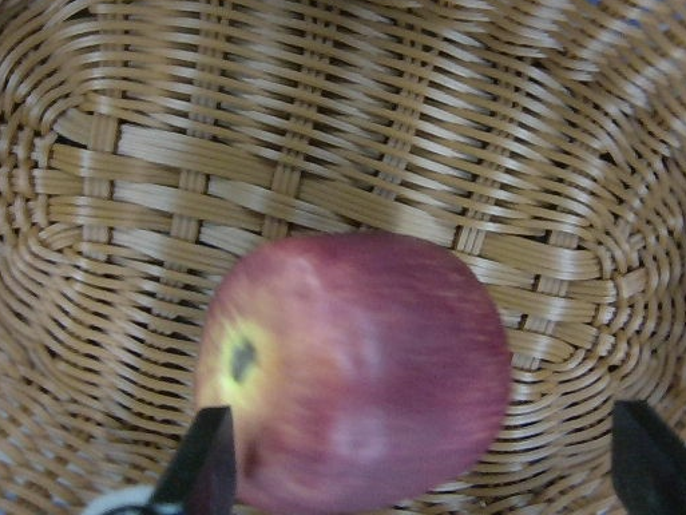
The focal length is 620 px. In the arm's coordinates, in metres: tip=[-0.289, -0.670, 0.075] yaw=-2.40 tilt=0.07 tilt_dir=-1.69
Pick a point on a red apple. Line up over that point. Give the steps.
Red apple: at (357, 375)
Going straight down, the gripper lands at: (418, 417)
Error right in the image ≈ -0.015 m
Error up in the image ≈ 0.013 m
Image right, in the arm's axes = (cos(yaw), sin(yaw)) = (cos(-2.40), sin(-2.40)) = (-0.737, -0.675)
Image up, in the arm's axes = (-sin(yaw), cos(yaw)) = (0.675, -0.737)
Move = error right · image right + error up · image up = -0.015 · (-0.737, -0.675) + 0.013 · (0.675, -0.737) = (0.020, 0.001) m
Target = tip + move = (-0.289, -0.670) + (0.020, 0.001) = (-0.269, -0.669) m
Length of the move = √(0.020² + 0.001²) = 0.02002 m
Lined up before moving (within 0.02 m)? 0.02002 ≥ 0.02, so no
